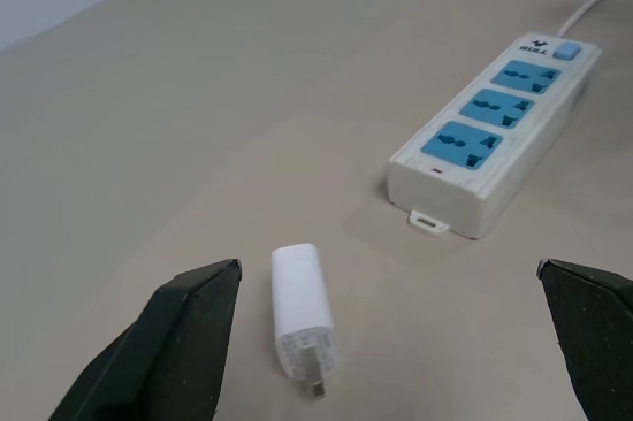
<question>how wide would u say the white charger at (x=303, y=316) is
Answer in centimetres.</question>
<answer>2.3 cm.</answer>
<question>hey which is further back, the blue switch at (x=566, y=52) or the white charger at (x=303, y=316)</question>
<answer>The blue switch.</answer>
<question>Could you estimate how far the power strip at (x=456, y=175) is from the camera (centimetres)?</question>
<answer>23.6 cm.</answer>
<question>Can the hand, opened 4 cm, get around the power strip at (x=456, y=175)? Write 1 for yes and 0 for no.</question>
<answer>0</answer>
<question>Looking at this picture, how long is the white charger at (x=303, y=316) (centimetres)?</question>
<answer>6.9 cm.</answer>
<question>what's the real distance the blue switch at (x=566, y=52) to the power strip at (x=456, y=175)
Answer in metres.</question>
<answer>0.144 m.</answer>
